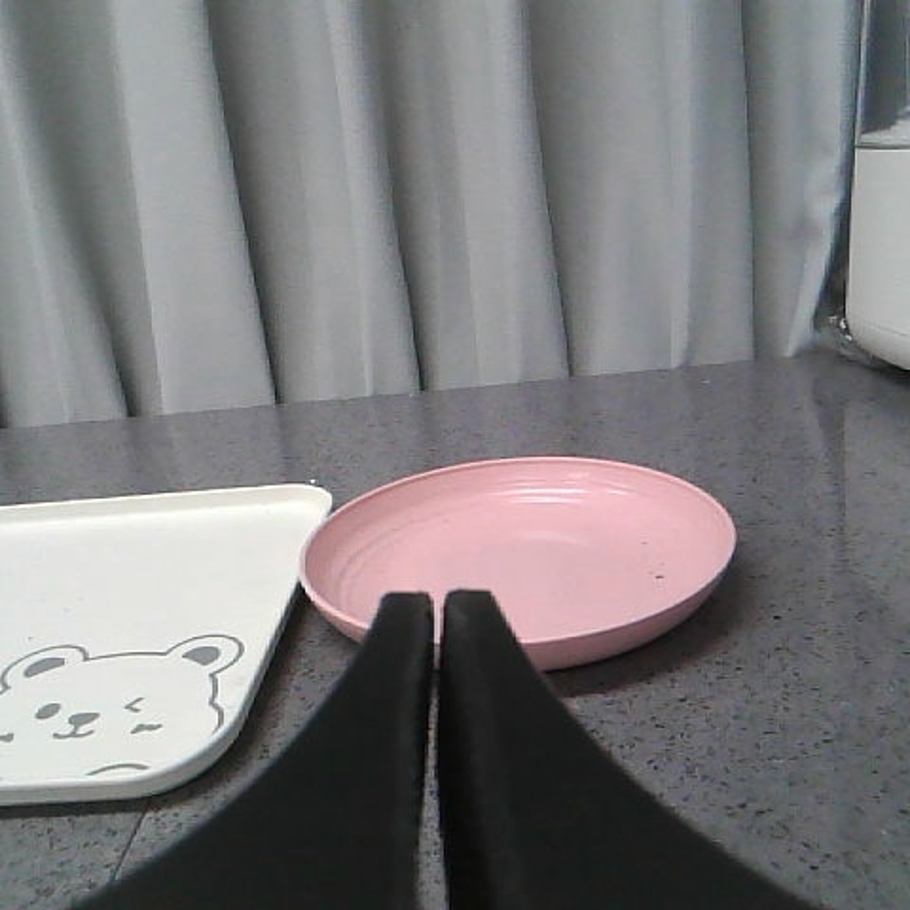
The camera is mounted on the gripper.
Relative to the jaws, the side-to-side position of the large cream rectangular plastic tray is 170 mm to the left.
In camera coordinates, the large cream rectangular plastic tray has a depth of 424 mm.
